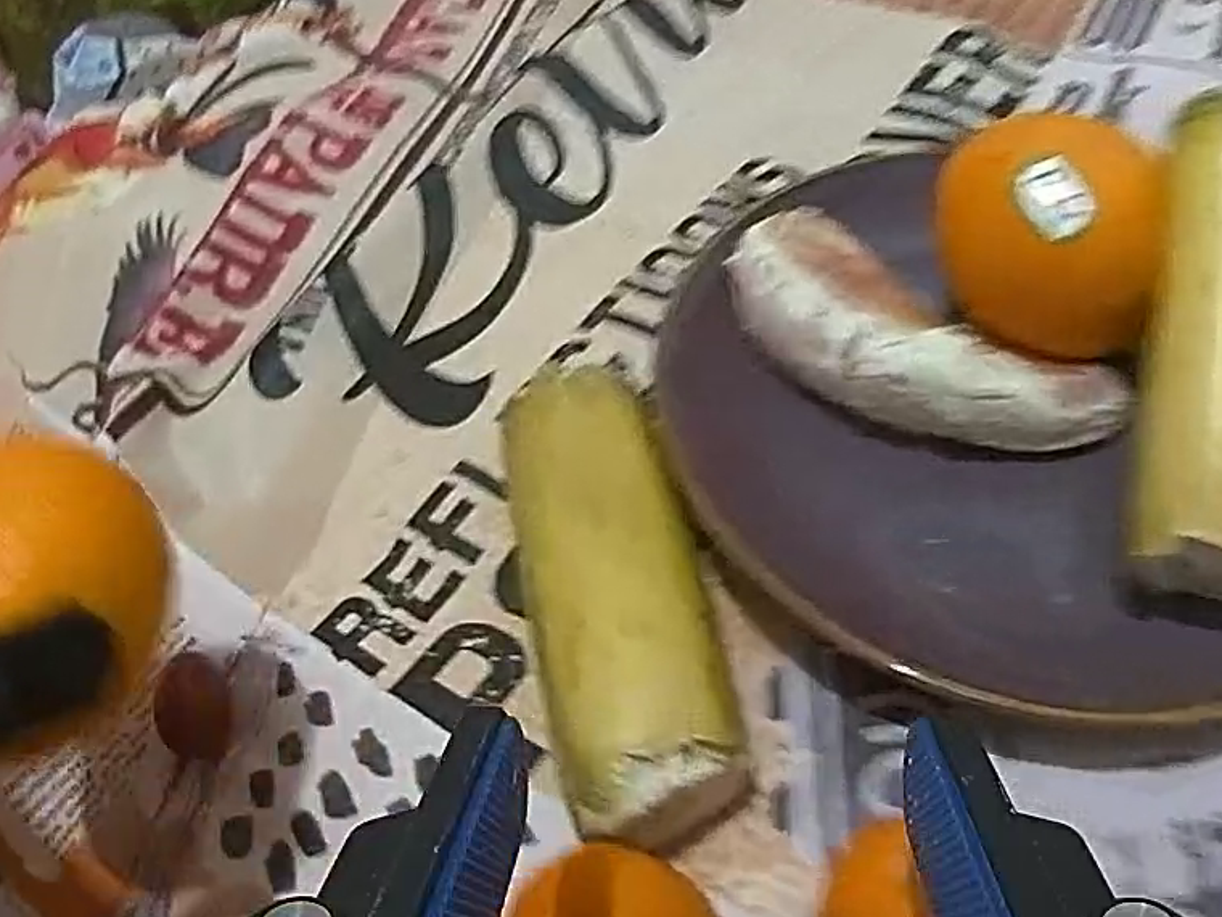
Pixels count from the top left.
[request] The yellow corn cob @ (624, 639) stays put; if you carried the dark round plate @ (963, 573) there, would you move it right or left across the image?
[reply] Left
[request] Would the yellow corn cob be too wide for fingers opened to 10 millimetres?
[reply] Yes
